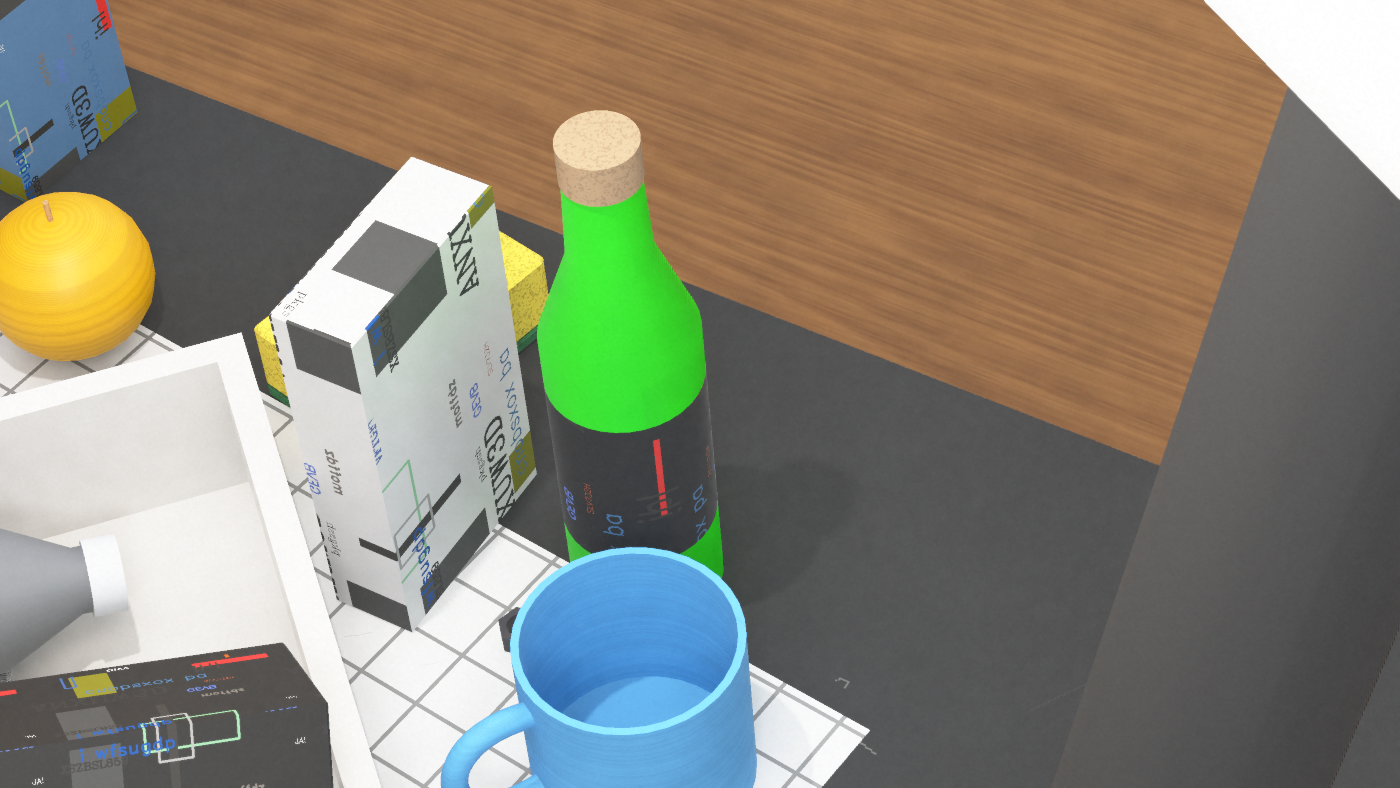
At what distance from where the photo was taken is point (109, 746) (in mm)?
978

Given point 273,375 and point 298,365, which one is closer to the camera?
point 298,365

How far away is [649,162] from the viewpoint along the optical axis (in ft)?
7.692

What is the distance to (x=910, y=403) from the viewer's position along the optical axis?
49.49 inches

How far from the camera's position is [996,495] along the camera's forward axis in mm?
1221

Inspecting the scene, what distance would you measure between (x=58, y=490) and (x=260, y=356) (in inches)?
4.76

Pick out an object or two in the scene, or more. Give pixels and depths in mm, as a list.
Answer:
- bottle (624, 362): 1079 mm

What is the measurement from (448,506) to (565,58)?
1290 mm

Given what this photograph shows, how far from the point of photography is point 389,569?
1.165 m

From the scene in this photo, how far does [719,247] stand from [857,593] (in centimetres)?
110.3

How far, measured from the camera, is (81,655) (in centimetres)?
119.0

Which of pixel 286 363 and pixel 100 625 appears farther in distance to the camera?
pixel 100 625

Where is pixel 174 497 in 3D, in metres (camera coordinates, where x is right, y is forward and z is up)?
(-0.214, 1.239, -0.042)

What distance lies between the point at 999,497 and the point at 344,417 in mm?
276

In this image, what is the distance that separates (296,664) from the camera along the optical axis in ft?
3.401

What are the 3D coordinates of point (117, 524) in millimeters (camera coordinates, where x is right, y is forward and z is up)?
(-236, 1235, -53)

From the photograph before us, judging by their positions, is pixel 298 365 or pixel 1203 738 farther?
pixel 298 365

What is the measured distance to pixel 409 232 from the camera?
1.108 meters
